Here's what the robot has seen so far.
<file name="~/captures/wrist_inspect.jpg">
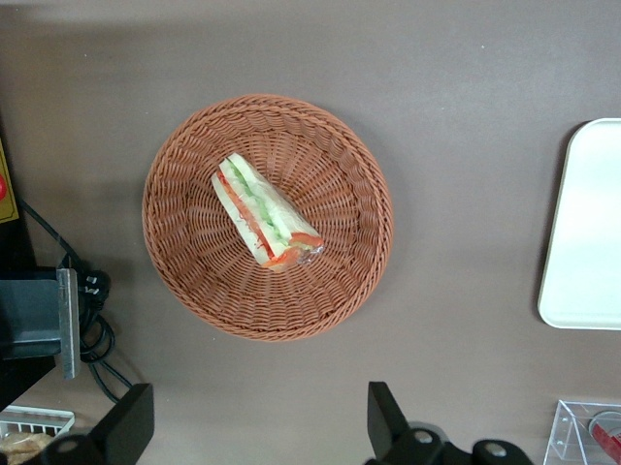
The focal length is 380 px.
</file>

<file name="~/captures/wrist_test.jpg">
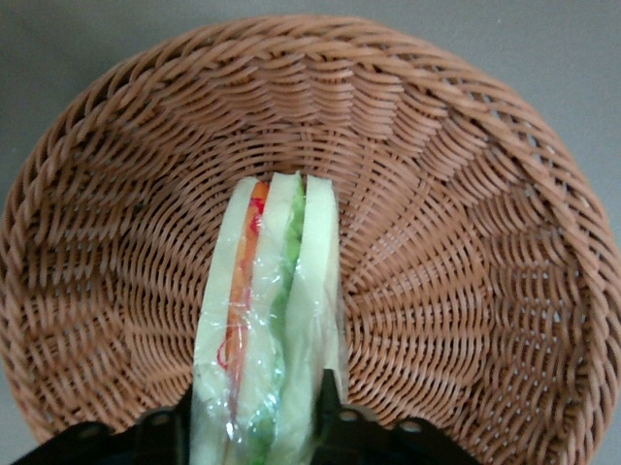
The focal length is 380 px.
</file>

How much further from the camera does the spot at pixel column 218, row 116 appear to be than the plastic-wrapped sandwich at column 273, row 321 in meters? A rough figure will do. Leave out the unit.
0.04
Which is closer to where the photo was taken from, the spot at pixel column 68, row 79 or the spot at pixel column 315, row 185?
spot at pixel column 315, row 185
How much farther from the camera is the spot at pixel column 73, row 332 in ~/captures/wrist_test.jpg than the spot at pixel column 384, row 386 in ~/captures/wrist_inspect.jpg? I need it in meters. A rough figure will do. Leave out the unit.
0.07
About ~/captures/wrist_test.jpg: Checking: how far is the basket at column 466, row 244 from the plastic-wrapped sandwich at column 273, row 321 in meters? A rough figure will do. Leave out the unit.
0.11
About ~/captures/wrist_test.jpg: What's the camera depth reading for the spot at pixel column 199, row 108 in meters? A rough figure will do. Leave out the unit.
0.17
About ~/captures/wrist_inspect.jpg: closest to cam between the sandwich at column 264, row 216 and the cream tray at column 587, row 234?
sandwich
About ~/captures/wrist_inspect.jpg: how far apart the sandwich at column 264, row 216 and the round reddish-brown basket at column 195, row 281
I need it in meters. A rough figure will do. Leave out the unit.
0.16
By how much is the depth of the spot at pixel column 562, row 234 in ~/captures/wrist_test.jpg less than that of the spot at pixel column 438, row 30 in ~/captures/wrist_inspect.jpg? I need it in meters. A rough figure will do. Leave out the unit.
0.27
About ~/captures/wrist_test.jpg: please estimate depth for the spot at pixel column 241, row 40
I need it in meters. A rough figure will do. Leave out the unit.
0.14
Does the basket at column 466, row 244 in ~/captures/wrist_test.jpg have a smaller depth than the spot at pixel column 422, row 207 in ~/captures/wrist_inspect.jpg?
yes
